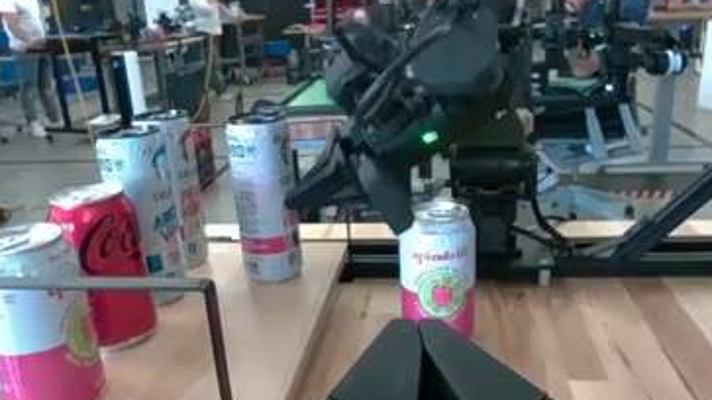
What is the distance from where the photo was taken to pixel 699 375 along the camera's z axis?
1.640 ft

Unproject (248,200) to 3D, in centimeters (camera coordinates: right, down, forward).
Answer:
(-10.1, 0.2, 59.8)

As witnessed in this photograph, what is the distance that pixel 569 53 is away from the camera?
2.043m

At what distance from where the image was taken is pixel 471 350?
9.0 cm

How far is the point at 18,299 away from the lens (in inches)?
15.07

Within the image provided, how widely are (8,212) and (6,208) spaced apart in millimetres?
60

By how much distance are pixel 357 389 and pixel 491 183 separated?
61.1 centimetres

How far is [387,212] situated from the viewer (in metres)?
0.483

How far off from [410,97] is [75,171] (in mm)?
4258

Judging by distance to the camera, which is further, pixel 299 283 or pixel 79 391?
pixel 299 283

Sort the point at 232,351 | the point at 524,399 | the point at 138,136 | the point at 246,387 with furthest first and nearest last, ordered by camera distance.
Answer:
the point at 138,136 > the point at 232,351 > the point at 246,387 > the point at 524,399

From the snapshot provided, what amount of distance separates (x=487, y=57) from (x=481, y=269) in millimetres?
310

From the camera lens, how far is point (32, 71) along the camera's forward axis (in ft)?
15.666

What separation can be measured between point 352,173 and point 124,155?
0.190 m

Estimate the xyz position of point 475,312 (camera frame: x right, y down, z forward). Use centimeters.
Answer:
(10.9, 10.3, 57.4)

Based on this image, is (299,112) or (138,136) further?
(299,112)

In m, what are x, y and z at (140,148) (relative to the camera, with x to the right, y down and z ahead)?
(-0.181, -0.043, 0.537)

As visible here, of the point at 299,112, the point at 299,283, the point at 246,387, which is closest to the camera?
the point at 246,387

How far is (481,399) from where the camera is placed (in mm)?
73

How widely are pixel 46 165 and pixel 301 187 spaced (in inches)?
177.60

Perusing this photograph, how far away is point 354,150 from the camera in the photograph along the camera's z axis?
0.543 meters

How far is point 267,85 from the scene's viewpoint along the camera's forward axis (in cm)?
475.3
